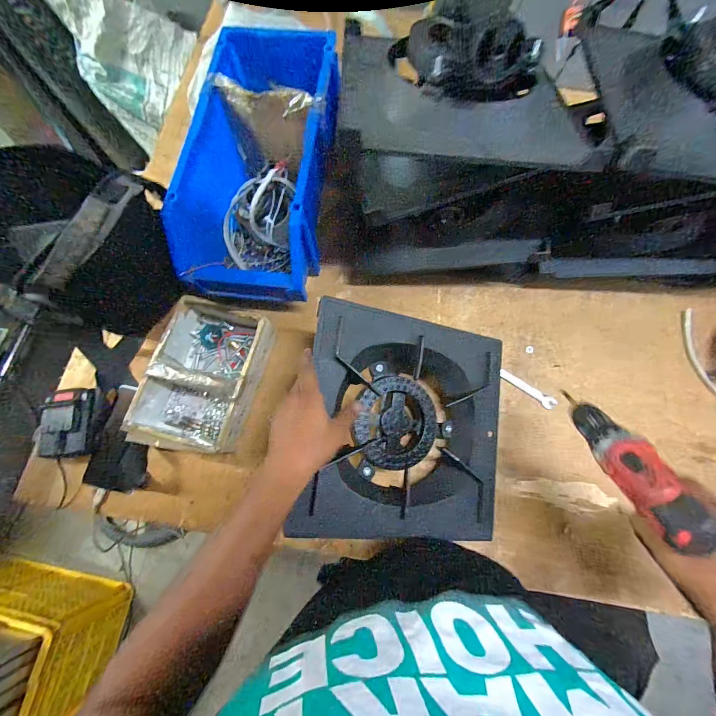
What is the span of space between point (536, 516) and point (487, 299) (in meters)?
0.361

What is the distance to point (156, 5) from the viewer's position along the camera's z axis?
990 millimetres

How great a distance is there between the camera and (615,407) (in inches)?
21.58

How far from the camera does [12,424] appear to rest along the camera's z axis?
1.433 metres

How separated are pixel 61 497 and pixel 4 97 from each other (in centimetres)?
157.9

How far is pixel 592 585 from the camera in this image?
0.486 meters

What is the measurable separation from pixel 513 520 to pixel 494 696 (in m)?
0.365

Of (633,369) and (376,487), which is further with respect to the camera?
(633,369)

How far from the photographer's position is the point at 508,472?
52.9 cm

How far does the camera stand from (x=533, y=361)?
58.5 cm

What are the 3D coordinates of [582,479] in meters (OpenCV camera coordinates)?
(0.348, 0.189, 0.525)

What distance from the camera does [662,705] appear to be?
0.409 meters

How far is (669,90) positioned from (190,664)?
78.2 cm

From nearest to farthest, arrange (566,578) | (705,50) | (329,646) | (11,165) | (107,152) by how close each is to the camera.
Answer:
(329,646) < (705,50) < (566,578) < (11,165) < (107,152)

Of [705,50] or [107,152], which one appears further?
[107,152]

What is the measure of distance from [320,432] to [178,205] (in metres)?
0.394

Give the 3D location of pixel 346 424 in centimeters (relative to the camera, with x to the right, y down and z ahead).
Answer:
(-1.4, 8.2, 41.7)

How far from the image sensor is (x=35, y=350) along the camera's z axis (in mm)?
1481

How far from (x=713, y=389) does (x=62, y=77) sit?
1.848m

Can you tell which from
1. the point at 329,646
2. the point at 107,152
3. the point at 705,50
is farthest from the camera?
the point at 107,152

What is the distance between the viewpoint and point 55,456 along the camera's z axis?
20.95 inches

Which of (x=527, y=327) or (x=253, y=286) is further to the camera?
(x=527, y=327)

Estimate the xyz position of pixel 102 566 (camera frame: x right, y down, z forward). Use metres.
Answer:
(-0.937, 0.764, 1.241)
